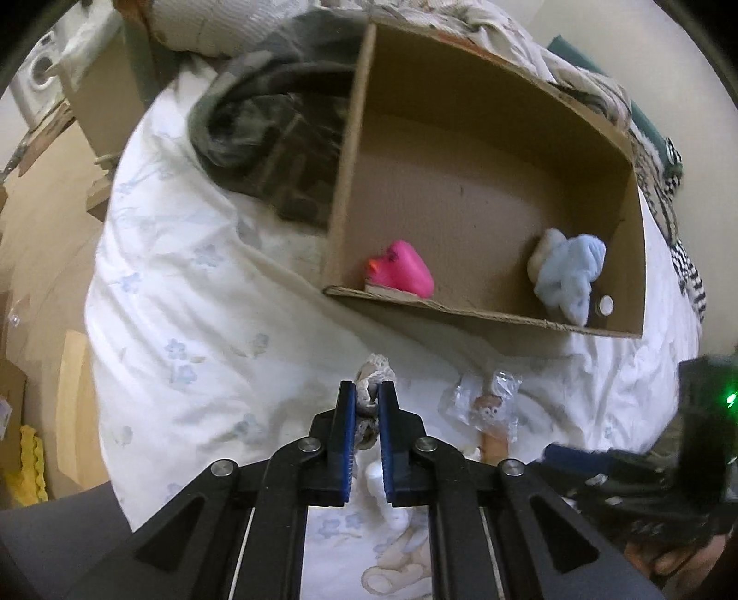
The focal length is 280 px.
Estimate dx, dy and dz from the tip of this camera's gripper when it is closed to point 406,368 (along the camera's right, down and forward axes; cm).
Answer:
(2.9, 0.5, 7.1)

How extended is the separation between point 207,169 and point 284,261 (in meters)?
0.113

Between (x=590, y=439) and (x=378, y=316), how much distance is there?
28.5cm

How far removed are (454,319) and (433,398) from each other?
2.51 inches

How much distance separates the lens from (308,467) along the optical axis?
0.074 metres

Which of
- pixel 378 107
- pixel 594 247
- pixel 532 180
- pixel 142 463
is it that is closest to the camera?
pixel 142 463

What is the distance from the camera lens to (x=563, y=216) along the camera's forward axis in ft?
0.850

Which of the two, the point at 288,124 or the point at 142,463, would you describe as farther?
the point at 288,124

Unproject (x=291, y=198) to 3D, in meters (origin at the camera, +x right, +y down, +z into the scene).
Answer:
(-0.059, -0.090, 0.205)

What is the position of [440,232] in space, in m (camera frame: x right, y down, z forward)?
(0.064, -0.069, 0.229)

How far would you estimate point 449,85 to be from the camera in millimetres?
164

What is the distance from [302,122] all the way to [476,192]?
0.552 ft

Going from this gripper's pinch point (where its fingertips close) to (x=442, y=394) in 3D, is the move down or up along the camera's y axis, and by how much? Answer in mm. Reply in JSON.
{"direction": "down", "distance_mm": 26}

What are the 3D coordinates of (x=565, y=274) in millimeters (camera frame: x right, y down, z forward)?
(167, -33, 194)

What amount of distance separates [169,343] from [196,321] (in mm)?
26

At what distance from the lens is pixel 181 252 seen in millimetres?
182

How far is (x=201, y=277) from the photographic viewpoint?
0.180 metres

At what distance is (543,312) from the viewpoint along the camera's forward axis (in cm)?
24.3

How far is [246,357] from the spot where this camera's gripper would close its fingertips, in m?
0.091

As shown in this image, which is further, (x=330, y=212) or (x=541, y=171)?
(x=541, y=171)

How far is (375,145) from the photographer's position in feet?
0.717

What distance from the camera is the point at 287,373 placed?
0.591 feet

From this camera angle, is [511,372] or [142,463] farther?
[511,372]

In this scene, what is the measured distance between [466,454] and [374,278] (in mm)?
153

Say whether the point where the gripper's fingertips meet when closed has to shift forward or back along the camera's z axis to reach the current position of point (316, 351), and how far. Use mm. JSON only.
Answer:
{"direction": "forward", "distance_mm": 59}

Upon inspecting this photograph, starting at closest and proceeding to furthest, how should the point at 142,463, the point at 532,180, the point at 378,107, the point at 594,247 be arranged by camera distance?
the point at 142,463, the point at 594,247, the point at 378,107, the point at 532,180

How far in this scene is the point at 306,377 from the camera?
183mm
